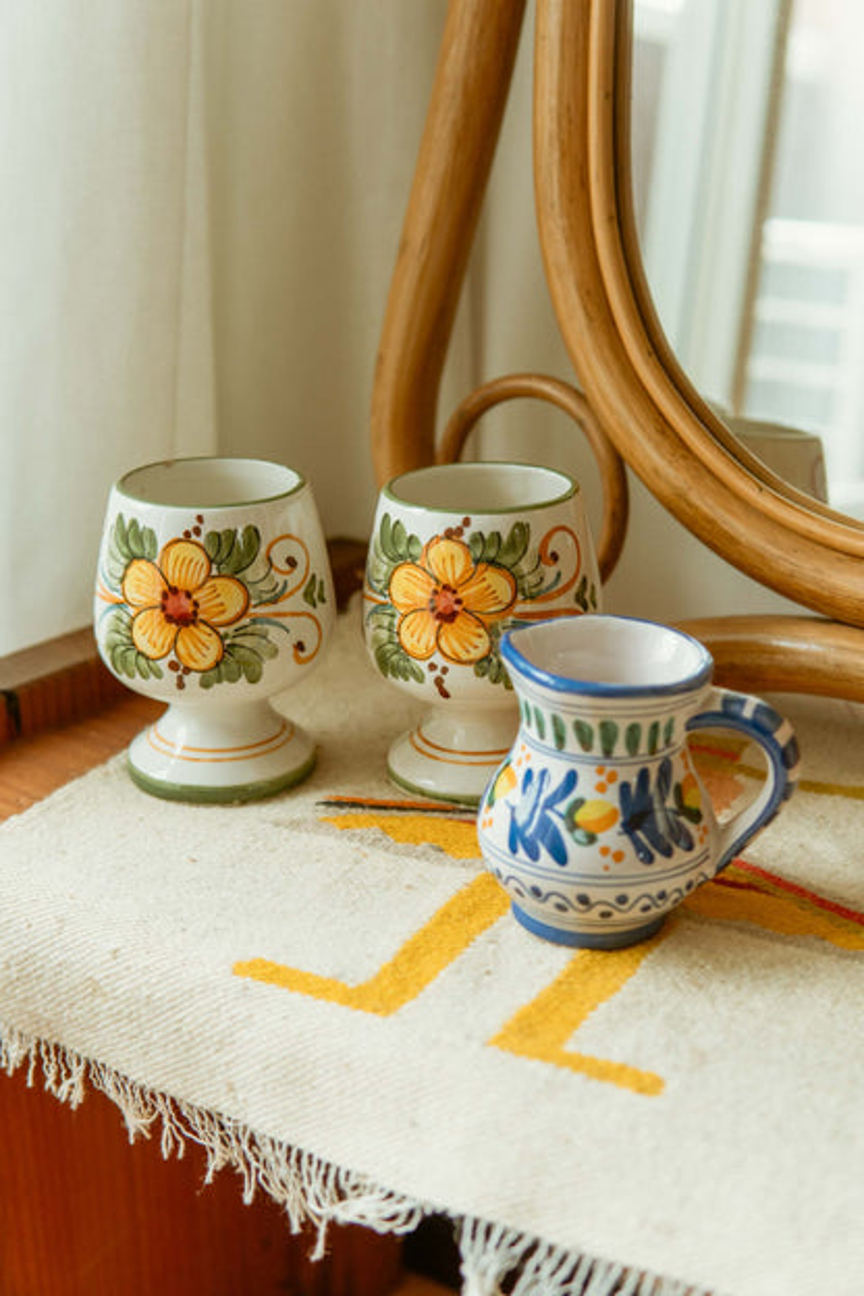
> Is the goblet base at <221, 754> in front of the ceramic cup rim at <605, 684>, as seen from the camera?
no
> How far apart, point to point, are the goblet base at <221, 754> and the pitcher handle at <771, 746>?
213 millimeters
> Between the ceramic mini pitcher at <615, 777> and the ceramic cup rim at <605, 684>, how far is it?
29 millimeters
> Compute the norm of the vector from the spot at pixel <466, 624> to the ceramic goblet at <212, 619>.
88 millimeters
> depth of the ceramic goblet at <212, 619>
724 millimeters
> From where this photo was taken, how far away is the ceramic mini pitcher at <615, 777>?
641 millimeters
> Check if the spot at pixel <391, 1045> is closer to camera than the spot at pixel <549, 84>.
yes
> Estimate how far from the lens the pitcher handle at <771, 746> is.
655 millimeters
